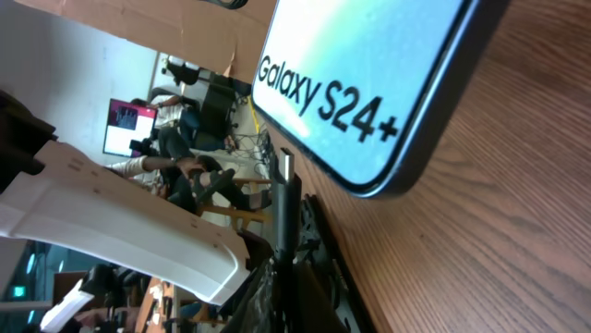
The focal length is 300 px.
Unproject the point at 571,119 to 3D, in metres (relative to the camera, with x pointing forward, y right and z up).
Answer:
(0.222, 0.209, 0.034)

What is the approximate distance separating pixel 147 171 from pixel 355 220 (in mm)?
1707

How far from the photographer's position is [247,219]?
85.79 inches

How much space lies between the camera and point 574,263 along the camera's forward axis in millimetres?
206

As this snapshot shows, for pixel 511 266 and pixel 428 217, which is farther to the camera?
pixel 428 217

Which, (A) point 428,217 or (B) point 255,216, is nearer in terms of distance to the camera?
(A) point 428,217

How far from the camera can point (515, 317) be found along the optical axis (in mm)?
230

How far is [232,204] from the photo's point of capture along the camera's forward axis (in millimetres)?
2194

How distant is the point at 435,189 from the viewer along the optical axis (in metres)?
0.310

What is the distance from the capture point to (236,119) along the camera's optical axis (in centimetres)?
366.0

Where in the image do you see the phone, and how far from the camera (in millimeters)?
(370, 75), 55 millimeters

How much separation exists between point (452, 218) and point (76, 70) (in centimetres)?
406.1

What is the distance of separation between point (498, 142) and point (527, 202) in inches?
2.23

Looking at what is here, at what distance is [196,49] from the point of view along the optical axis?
2.277 feet

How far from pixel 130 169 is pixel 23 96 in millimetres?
2462

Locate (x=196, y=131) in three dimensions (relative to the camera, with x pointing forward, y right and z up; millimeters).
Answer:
(3511, -1129, 389)

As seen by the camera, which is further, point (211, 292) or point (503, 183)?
point (211, 292)

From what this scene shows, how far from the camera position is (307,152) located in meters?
0.069
